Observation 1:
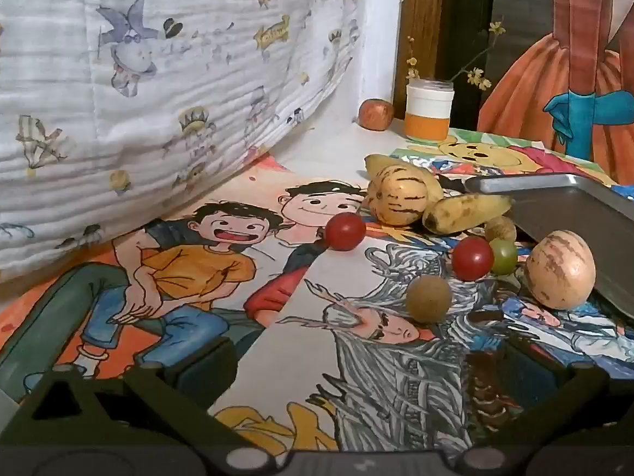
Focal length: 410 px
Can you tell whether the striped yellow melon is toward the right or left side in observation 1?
right
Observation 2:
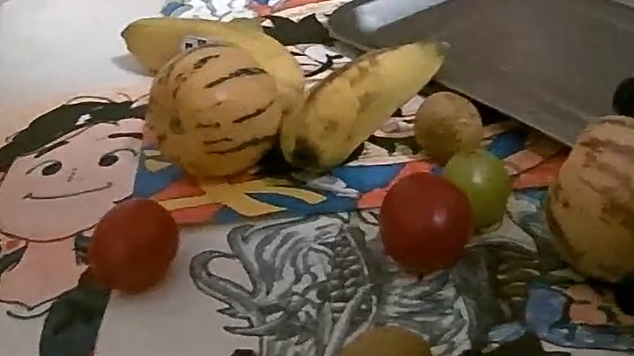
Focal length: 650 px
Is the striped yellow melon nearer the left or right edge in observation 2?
left
